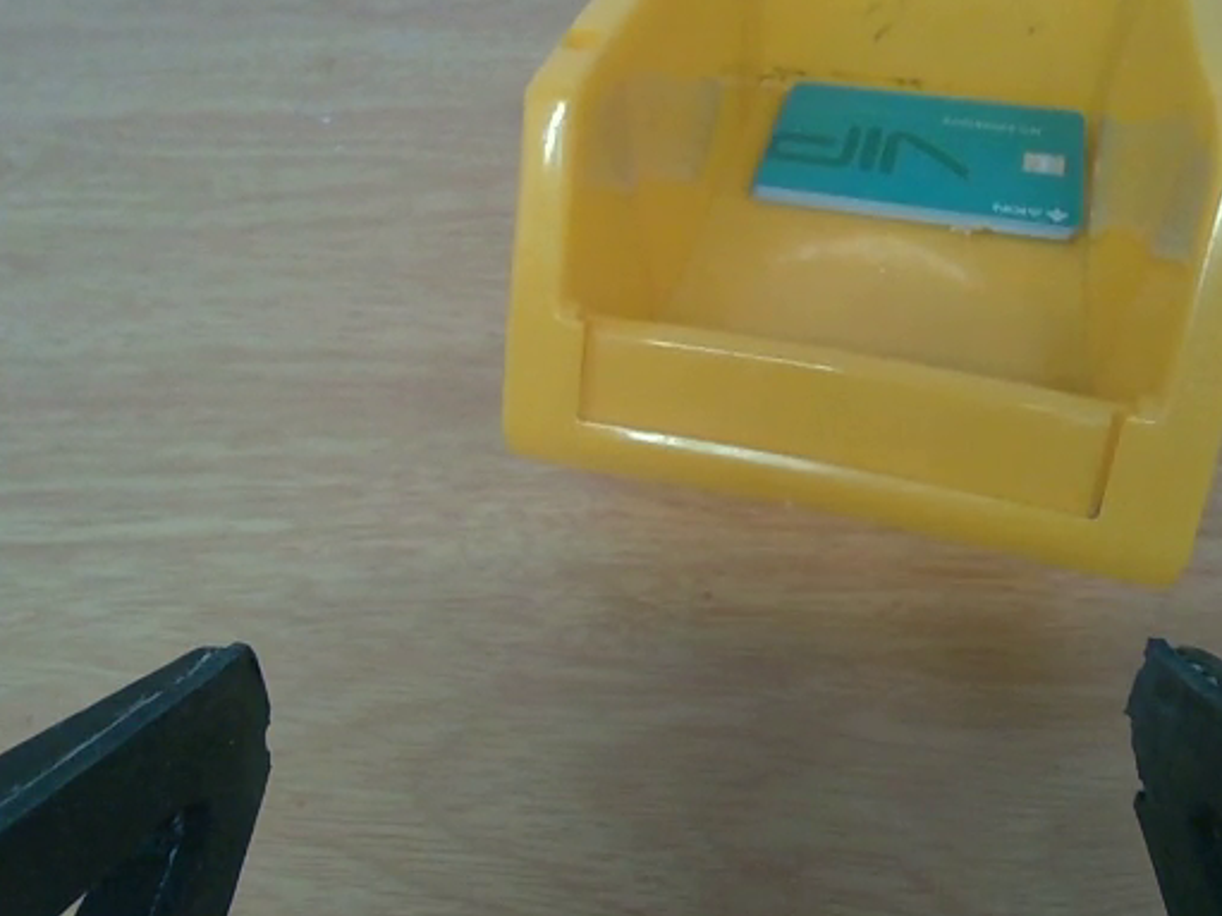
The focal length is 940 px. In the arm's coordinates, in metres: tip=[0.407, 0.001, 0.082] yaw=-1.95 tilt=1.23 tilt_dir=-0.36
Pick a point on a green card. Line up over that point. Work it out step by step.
Green card: pixel (924, 163)
Where the gripper would land: (713, 904)
Offset right in the picture ≈ 0.059 m
Offset up in the picture ≈ 0.181 m
Picture right, in the arm's axes = (cos(yaw), sin(yaw)) = (cos(-1.95), sin(-1.95)) = (-0.370, -0.929)
Picture up, in the arm's axes = (-sin(yaw), cos(yaw)) = (0.929, -0.370)
Move = offset right · picture right + offset up · picture up = 0.059 · (-0.370, -0.929) + 0.181 · (0.929, -0.370) = (0.146, -0.122) m
Target = tip + move = (0.407, 0.001) + (0.146, -0.122) = (0.553, -0.121) m
Length of the move = √(0.146² + (-0.122)²) = 0.190 m
Lined up to begin with (within 0.02 m)? 0.190 ≥ 0.02, so no
